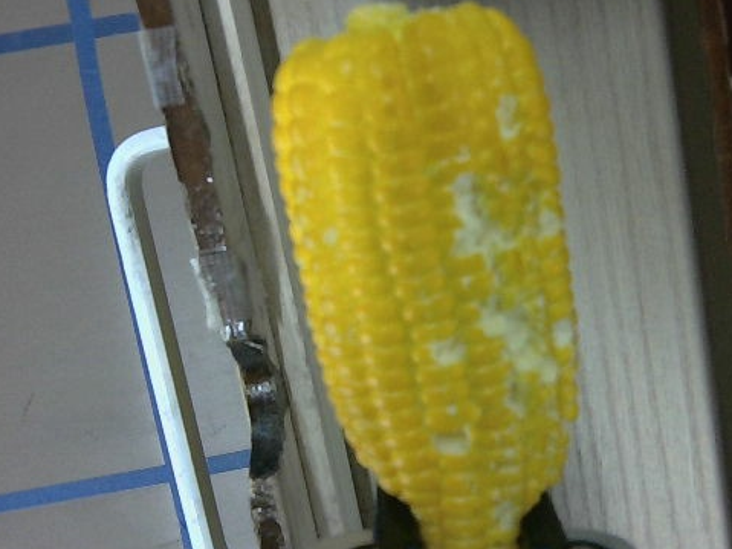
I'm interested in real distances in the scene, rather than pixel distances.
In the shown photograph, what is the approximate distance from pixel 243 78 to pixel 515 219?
0.125 meters

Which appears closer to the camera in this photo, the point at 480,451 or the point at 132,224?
the point at 480,451

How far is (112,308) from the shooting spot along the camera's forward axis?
1.278 feet

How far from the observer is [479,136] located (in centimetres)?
11.8

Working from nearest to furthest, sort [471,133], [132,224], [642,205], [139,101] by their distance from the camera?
[471,133]
[132,224]
[642,205]
[139,101]

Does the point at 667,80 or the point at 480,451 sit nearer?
the point at 480,451

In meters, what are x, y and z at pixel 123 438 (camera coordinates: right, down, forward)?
(-0.133, 0.089, 0.399)

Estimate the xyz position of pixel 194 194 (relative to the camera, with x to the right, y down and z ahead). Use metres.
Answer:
(-0.046, -0.021, 0.192)

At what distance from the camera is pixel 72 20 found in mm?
368

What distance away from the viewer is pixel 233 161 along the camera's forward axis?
0.712 ft

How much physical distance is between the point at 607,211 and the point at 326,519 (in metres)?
0.148

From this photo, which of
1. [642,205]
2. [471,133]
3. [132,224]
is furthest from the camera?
[642,205]

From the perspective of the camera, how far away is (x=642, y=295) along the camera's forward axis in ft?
0.869

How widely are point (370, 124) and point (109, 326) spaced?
1.025 feet

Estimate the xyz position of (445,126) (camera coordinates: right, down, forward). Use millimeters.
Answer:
(13, -25, 116)

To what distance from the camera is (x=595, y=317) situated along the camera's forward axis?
26.6cm

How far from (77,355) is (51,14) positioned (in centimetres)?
17.9

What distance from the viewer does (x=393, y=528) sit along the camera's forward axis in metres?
0.126

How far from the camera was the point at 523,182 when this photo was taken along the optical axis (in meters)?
0.122

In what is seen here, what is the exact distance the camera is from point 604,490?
27.6cm

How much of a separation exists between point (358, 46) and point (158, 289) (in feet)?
0.484

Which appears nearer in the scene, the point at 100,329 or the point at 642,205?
the point at 642,205

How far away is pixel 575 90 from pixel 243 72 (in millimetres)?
120
